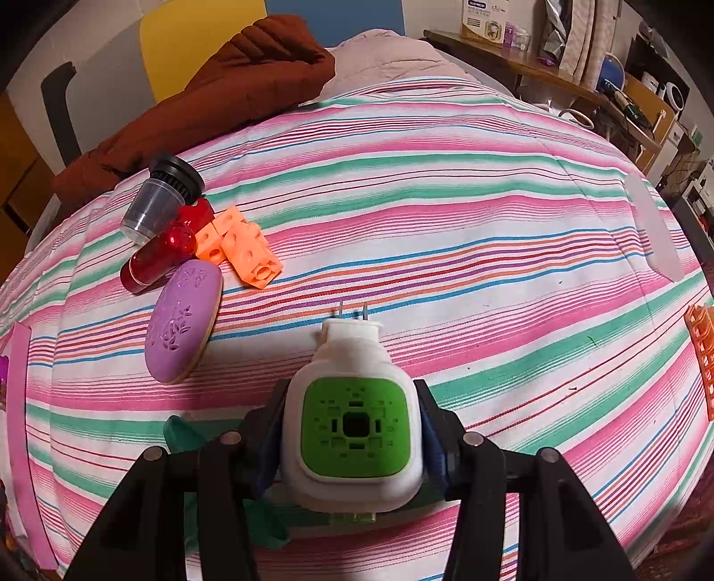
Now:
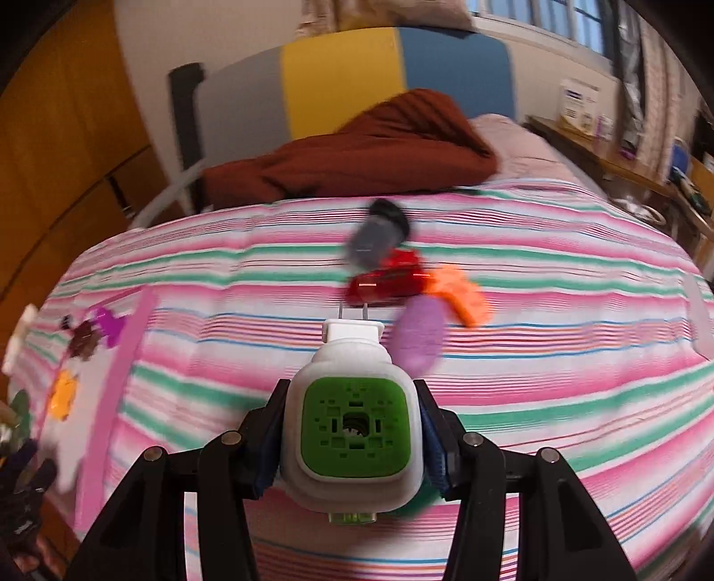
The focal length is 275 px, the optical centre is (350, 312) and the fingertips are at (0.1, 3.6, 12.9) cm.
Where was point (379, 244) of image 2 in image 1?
[154, 211]
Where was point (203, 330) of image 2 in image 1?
[53, 354]
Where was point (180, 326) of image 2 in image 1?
[43, 354]
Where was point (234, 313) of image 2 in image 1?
[68, 330]
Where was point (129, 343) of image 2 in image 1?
[16, 384]
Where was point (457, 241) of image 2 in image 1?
[272, 170]
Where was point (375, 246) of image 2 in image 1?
[150, 215]
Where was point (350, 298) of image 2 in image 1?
[129, 285]
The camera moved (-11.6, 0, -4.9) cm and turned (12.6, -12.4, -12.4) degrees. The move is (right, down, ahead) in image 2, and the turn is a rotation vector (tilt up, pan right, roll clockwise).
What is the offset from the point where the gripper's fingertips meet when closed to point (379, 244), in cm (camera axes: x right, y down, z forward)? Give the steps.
Same point in image 1: (154, 211)
Lens distortion: too large to triangulate
Depth by eye ≈ 24.2 cm
Right of the camera = (x − centre x) × depth / focal length = (379 − 350) × 24.2 / 275 = 2.6 cm
Down from the camera = (y − centre y) × depth / focal length = (244 − 312) × 24.2 / 275 = -6.0 cm
Offset = (right, down, depth) − fingertips = (2.6, -6.0, 24.2) − (0.1, 3.6, 12.9) = (2.5, -9.6, 11.3) cm
Between the fingers? no
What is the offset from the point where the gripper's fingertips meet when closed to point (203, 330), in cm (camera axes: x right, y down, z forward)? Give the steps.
Same point in image 1: (53, 354)
Lens distortion: too large to triangulate
Depth by eye ≈ 25.0 cm
Right of the camera ≈ -14.9 cm
Down from the camera ≈ 1.9 cm
Offset = (right, down, depth) − fingertips = (-14.9, 1.9, 25.0) − (0.1, 3.6, 12.9) = (-15.0, -1.7, 12.1) cm
Between the fingers? no
